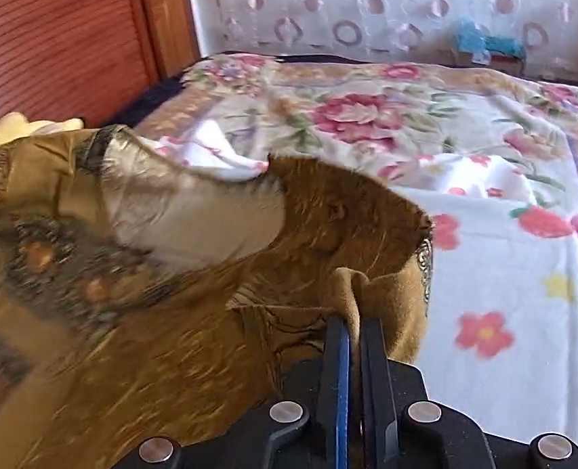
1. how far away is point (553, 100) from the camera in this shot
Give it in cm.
97.2
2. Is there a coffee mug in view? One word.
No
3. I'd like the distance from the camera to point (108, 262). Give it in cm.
30.2
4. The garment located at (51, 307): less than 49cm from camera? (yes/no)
yes
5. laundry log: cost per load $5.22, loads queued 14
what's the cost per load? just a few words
$5.22 per load
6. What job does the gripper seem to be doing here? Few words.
Handling or folding a garment
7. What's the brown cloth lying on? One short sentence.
The brown cloth is on a white sheet with a flower print.
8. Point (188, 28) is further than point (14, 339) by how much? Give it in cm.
188.7
